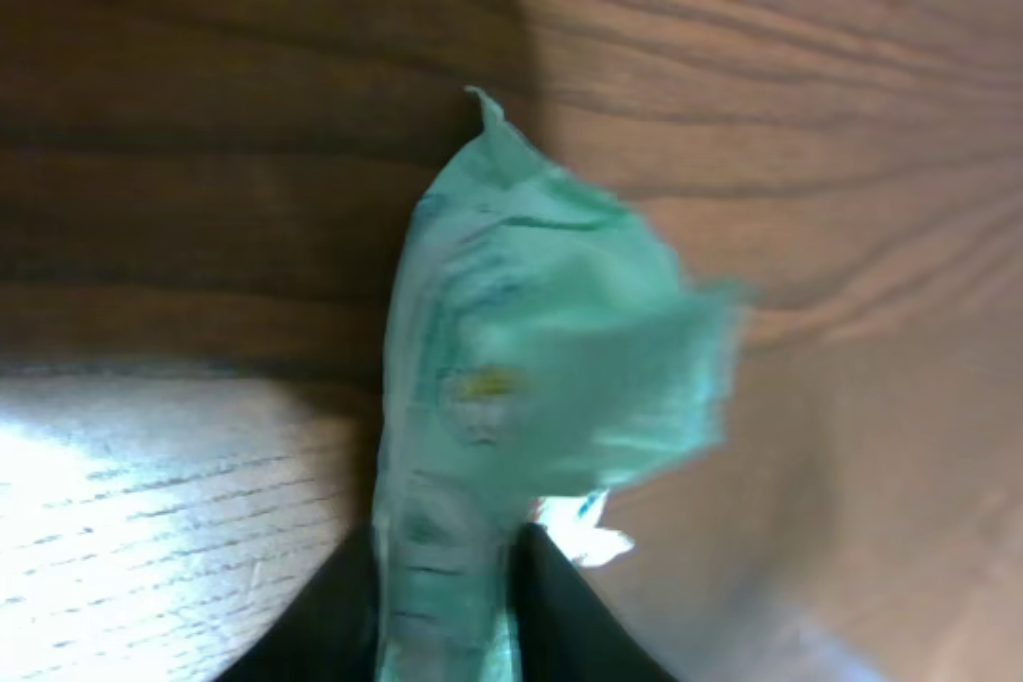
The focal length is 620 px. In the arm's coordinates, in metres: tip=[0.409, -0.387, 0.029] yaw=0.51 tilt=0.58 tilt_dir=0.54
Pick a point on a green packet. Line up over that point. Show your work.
Green packet: pixel (559, 343)
Going straight down, the gripper lands at: (434, 560)
Offset right in the image ≈ 0.019 m
Offset up in the image ≈ 0.034 m
Image right, in the arm's axes = (cos(yaw), sin(yaw)) = (cos(0.51), sin(0.51)) = (0.873, 0.488)
Image up, in the arm's axes = (-sin(yaw), cos(yaw)) = (-0.488, 0.873)
Move = offset right × image right + offset up × image up = 0.019 × (0.873, 0.488) + 0.034 × (-0.488, 0.873) = (0.000, 0.039) m
New position = tip + move = (0.409, -0.387) + (0.000, 0.039) = (0.409, -0.348) m
Distance to move = √(0.000² + 0.039²) = 0.039 m
Lined up to begin with (within 0.02 m)? 0.039 ≥ 0.02, so no
